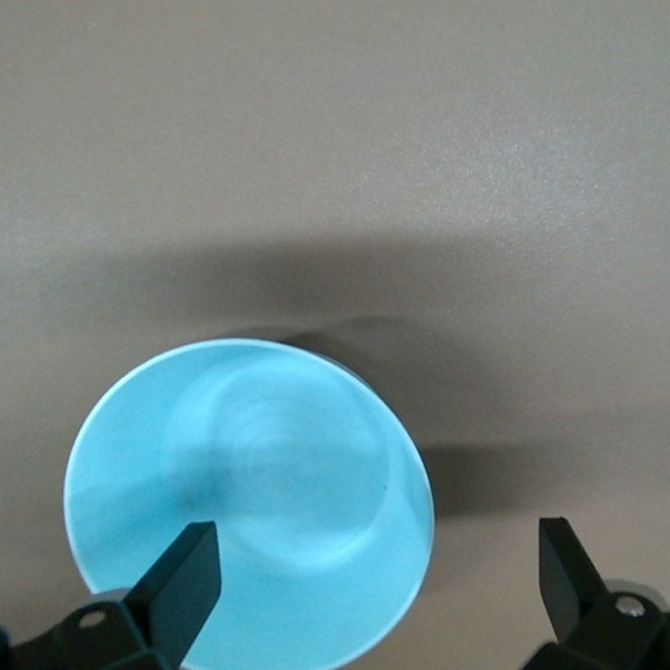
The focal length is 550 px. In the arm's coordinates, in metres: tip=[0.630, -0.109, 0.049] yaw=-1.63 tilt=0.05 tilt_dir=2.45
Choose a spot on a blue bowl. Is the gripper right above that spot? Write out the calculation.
Blue bowl: at (261, 438)
Going straight down, the gripper lands at: (391, 462)
Offset right in the image ~ -0.054 m
Offset up in the image ~ 0.008 m
Image right, in the arm's axes = (cos(yaw), sin(yaw)) = (cos(-1.63), sin(-1.63)) = (-0.059, -0.998)
Image up, in the arm's axes = (-sin(yaw), cos(yaw)) = (0.998, -0.059)
Move = offset right * image right + offset up * image up = -0.054 * (-0.059, -0.998) + 0.008 * (0.998, -0.059) = (0.011, 0.053) m
Goal = tip + move = (0.630, -0.109) + (0.011, 0.053) = (0.641, -0.056) m
Length of the move = sqrt(0.011**2 + 0.053**2) = 0.054 m
Lined up (within 0.02 m)? 0.054 >= 0.02, so no
